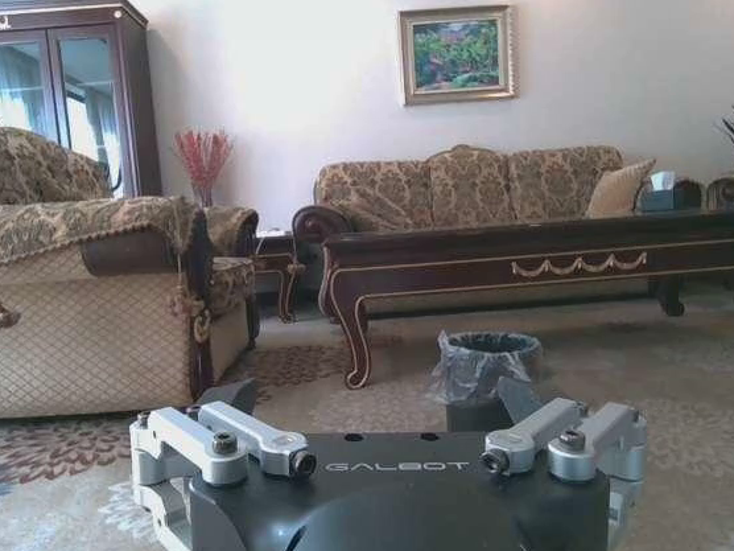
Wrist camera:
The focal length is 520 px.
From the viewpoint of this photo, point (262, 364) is 215 cm away.
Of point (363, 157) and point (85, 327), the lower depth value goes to point (85, 327).
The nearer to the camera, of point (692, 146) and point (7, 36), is point (7, 36).
